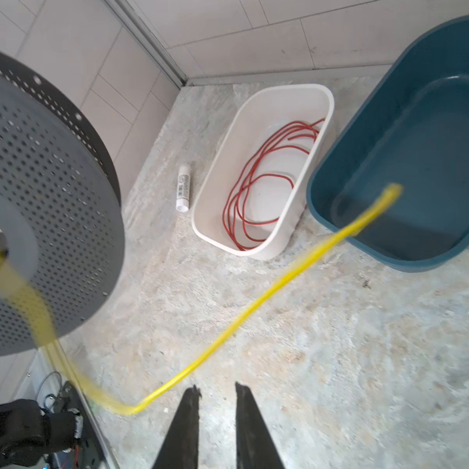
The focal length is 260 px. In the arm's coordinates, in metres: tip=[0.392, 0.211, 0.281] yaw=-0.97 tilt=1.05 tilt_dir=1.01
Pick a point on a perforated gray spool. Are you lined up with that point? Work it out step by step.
Perforated gray spool: at (50, 227)
Spot straight below the gripper: (349, 393)
Offset right in the picture: about -0.111 m
Offset up in the picture: about 0.093 m
Picture right, in the arm's axes = (cos(yaw), sin(yaw)) = (cos(-0.97), sin(-0.97)) = (0.565, -0.825)
Picture up, in the arm's axes = (-sin(yaw), cos(yaw)) = (0.825, 0.565)
Move = offset right * picture right + offset up * picture up = -0.111 * (0.565, -0.825) + 0.093 * (0.825, 0.565) = (0.014, 0.144) m
Target = tip + move = (0.392, 0.211) + (0.014, 0.144) = (0.406, 0.355) m
Distance to move = sqrt(0.014^2 + 0.144^2) = 0.145 m
Lined up (within 0.02 m)? 0.145 >= 0.02, so no
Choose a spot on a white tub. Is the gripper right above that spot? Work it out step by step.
White tub: at (265, 249)
Spot straight below the gripper: (349, 393)
Offset right in the picture: about -0.060 m
Offset up in the picture: about 0.157 m
Picture right, in the arm's axes = (cos(yaw), sin(yaw)) = (cos(-0.97), sin(-0.97)) = (0.565, -0.825)
Picture up, in the arm's axes = (-sin(yaw), cos(yaw)) = (0.825, 0.565)
Move = offset right * picture right + offset up * picture up = -0.060 * (0.565, -0.825) + 0.157 * (0.825, 0.565) = (0.096, 0.138) m
Target = tip + move = (0.392, 0.211) + (0.096, 0.138) = (0.488, 0.349) m
Distance to move = sqrt(0.096^2 + 0.138^2) = 0.168 m
Lined up (within 0.02 m)? 0.168 >= 0.02, so no
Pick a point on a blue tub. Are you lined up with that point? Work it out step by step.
Blue tub: at (380, 121)
Spot straight below the gripper: (349, 393)
Offset right in the picture: about 0.102 m
Offset up in the picture: about 0.284 m
Picture right, in the arm's axes = (cos(yaw), sin(yaw)) = (cos(-0.97), sin(-0.97)) = (0.565, -0.825)
Picture up, in the arm's axes = (-sin(yaw), cos(yaw)) = (0.825, 0.565)
Move = offset right * picture right + offset up * picture up = 0.102 * (0.565, -0.825) + 0.284 * (0.825, 0.565) = (0.292, 0.076) m
Target = tip + move = (0.392, 0.211) + (0.292, 0.076) = (0.684, 0.287) m
Distance to move = sqrt(0.292^2 + 0.076^2) = 0.302 m
Lined up (within 0.02 m)? 0.302 >= 0.02, so no
